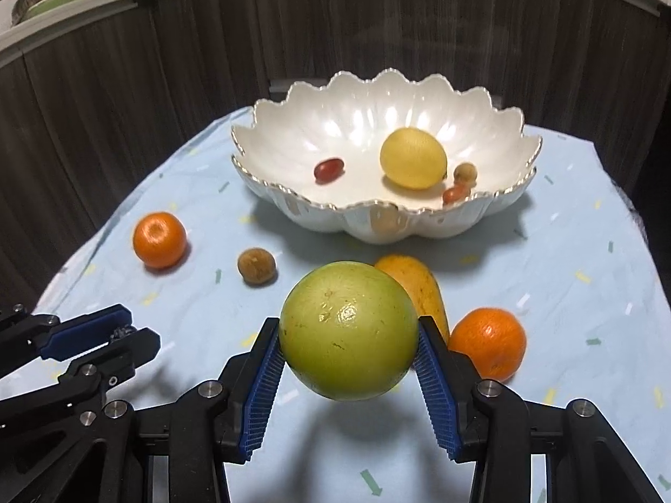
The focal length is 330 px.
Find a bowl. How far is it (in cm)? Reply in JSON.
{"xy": [344, 119], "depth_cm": 38.7}
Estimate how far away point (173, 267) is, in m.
0.25
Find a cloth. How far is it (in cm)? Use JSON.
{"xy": [564, 258], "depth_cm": 23.4}
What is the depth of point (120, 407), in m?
0.06
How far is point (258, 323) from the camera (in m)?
0.21
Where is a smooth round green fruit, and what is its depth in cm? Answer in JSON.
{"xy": [347, 322], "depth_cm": 8.9}
